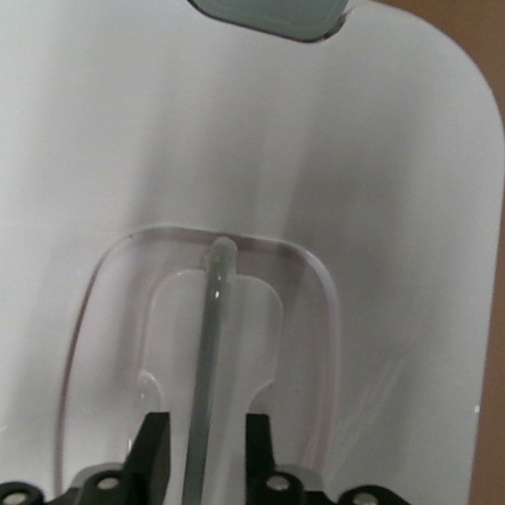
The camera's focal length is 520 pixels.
In 3D, how far are the fingertips from the thin handle bar @ (215, 312)? Tell me briefly. approx 52 millimetres
Identify whether the lid @ (49, 126) is left or right of the gripper in the image. Tell me briefly. Left!
From the wrist camera's point of view, how high or low is the lid @ (49, 126) relative to the gripper's aim? Tell me briefly. Target offset 108 millimetres up.
